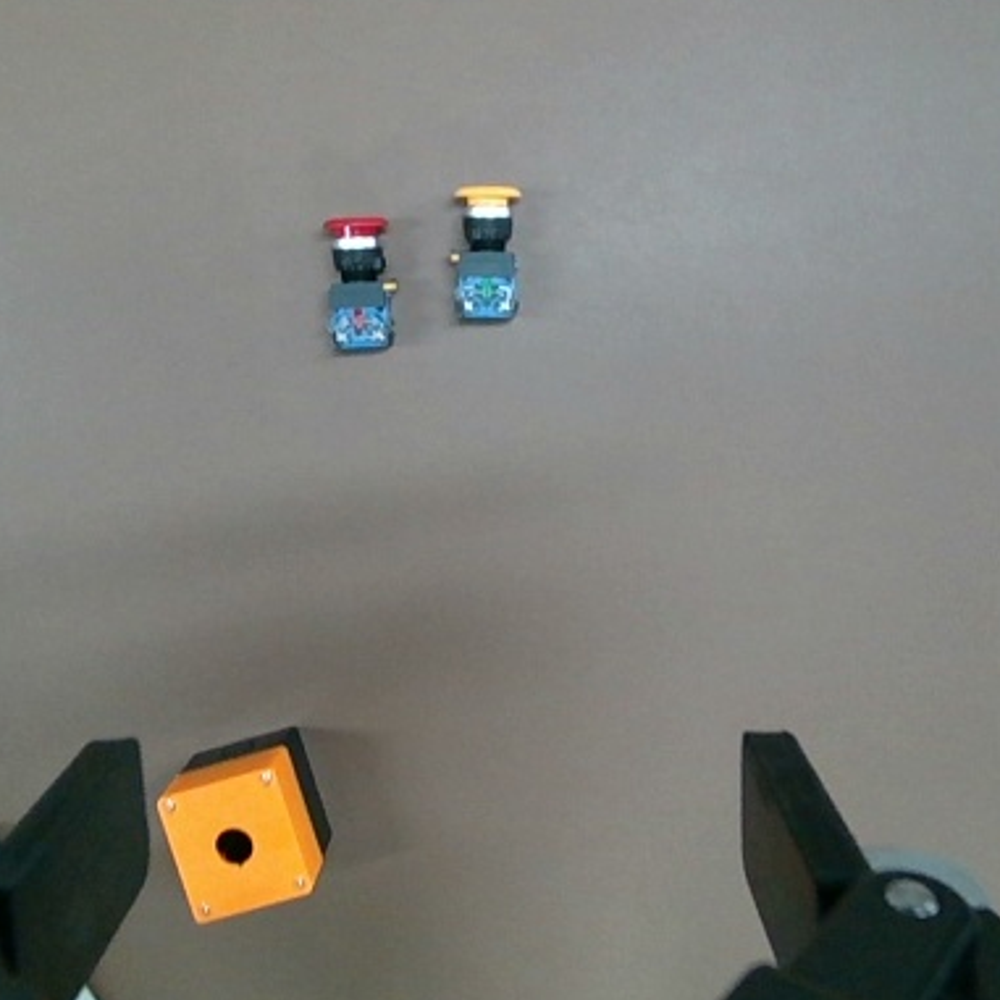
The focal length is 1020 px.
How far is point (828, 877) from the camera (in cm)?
11.3
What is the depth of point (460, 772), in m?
0.64
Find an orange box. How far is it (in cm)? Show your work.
Location: (245, 820)
Edges: (172, 849), (320, 803)
Size in pixels = √((320 − 172)² + (849 − 803)²) = 155 px
Actual size ≈ 8.8 cm
Depth = focal length × actual size / size in pixels = 1020 × 8.8 / 155 = 57.9 cm
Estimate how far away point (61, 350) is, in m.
0.63
